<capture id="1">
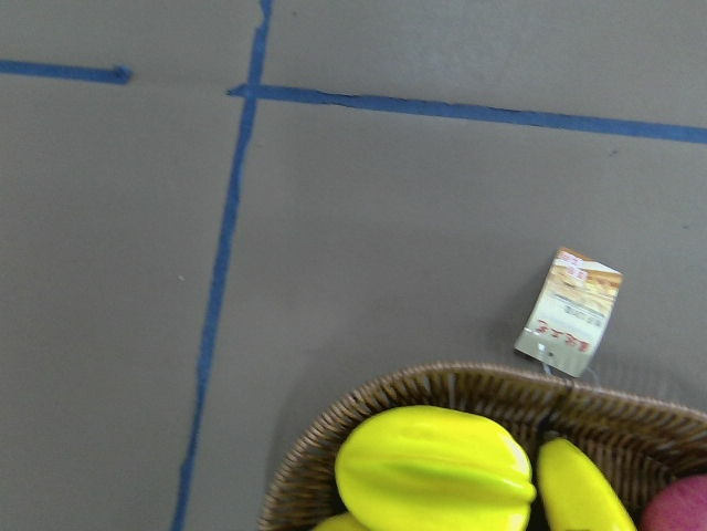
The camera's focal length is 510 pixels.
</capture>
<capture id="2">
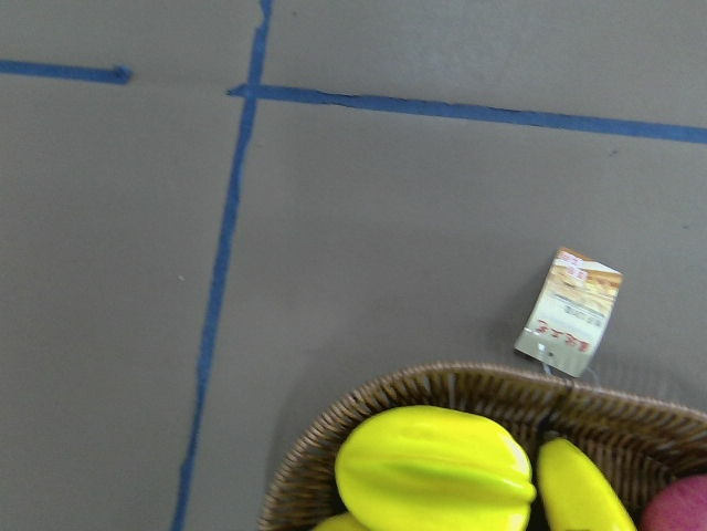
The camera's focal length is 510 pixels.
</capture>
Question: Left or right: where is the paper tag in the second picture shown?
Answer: Right.

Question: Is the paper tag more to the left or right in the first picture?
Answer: Right.

